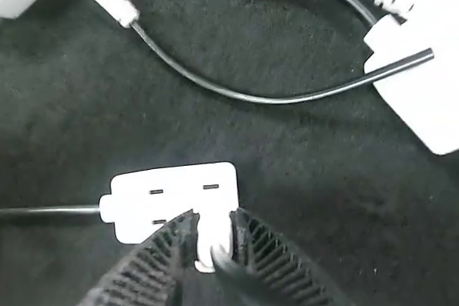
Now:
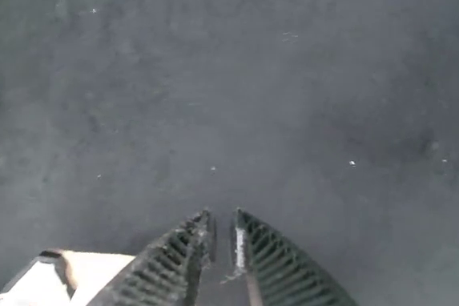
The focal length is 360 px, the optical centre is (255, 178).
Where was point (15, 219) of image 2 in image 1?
out of view
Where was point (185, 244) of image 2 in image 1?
on the gripper
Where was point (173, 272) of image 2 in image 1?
on the gripper
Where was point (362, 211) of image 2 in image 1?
out of view
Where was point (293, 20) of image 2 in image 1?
out of view
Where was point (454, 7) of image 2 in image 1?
out of view
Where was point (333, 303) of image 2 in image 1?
on the gripper
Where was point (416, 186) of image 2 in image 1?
out of view
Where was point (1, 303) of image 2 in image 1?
out of view
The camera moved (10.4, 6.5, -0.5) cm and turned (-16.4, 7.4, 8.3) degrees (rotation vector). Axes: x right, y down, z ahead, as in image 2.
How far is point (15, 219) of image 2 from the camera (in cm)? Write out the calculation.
Match in image 1: out of view, so can't triangulate
Depth by eye ≈ 19.5 cm
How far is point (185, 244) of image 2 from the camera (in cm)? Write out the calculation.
Match in image 1: it moves with the camera, so can't triangulate
Depth by eye ≈ 11.4 cm
